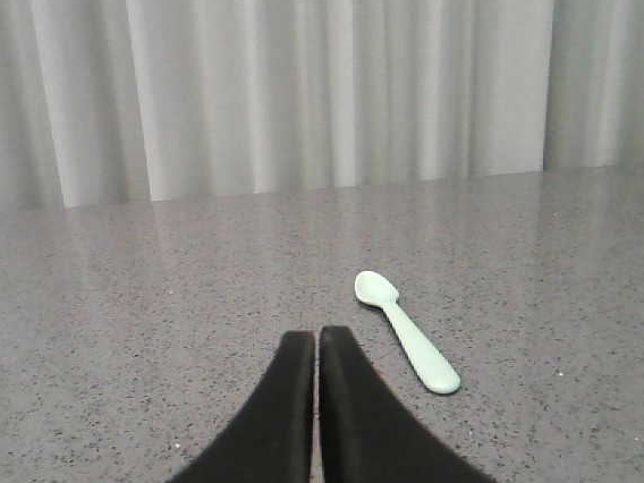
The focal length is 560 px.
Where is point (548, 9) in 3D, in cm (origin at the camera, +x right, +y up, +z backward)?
(30.0, 30.8, -74.7)

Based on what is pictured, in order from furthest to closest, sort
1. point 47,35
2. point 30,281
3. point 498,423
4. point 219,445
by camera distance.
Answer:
point 47,35 → point 30,281 → point 498,423 → point 219,445

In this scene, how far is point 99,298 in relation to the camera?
476mm

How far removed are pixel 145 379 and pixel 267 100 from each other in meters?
0.48

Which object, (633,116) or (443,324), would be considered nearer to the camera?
(443,324)

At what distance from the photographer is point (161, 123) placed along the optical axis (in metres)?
0.74

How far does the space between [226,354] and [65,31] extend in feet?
1.77

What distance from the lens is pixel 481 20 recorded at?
778 mm

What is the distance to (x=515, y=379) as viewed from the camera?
34.0cm

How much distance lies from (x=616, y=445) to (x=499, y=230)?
1.061 feet

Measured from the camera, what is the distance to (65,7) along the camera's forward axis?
27.47 inches

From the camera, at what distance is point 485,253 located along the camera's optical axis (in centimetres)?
52.9

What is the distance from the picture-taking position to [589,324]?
396 millimetres

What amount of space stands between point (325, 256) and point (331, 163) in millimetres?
294

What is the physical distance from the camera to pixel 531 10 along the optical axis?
0.75m

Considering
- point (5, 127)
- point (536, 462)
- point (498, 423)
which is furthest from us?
point (5, 127)

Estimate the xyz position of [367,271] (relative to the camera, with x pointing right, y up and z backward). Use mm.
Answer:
(41, -27, -503)

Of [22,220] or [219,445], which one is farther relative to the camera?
[22,220]

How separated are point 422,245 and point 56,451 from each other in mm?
367

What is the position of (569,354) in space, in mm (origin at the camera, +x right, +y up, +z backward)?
(156, -71, -362)

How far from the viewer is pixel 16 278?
528 mm

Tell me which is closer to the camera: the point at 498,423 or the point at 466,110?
the point at 498,423

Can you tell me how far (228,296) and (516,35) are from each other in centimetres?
56.4
